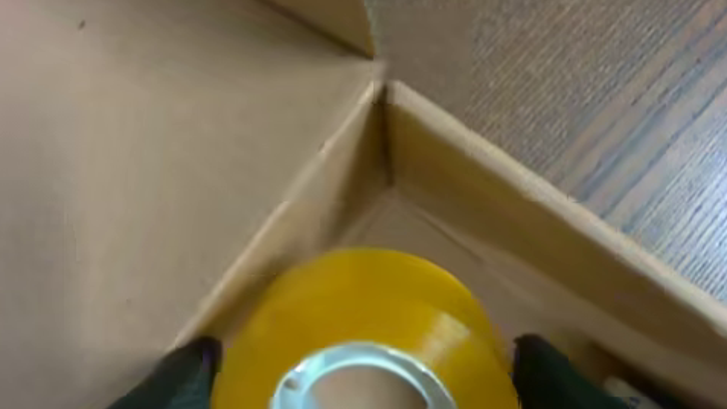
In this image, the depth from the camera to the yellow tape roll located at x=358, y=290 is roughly 8.1 cm.
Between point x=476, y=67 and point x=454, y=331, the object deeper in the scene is point x=476, y=67.
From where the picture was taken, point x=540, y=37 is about 19.5 cm away.
